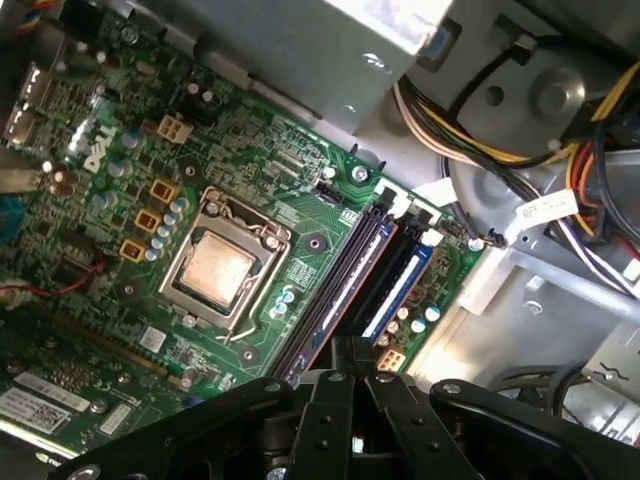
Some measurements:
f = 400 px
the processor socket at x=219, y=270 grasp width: 0.051 m
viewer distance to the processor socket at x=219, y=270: 0.210 m
